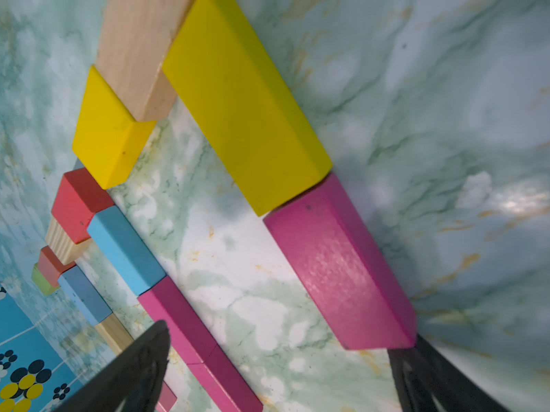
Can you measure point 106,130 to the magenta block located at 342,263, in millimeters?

In the real scene, point 106,130 and the magenta block located at 342,263 are separated by 117 millimeters, point to point.

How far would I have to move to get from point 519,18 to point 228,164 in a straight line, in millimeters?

The real-world distance between point 519,18 and point 228,164 is approximately 81 millimeters.

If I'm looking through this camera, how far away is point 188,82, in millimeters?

The distance between the lens and point 188,82 is 76 millimeters.

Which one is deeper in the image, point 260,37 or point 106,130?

In terms of distance to the camera, between point 106,130 and point 260,37 the larger belongs to point 106,130.

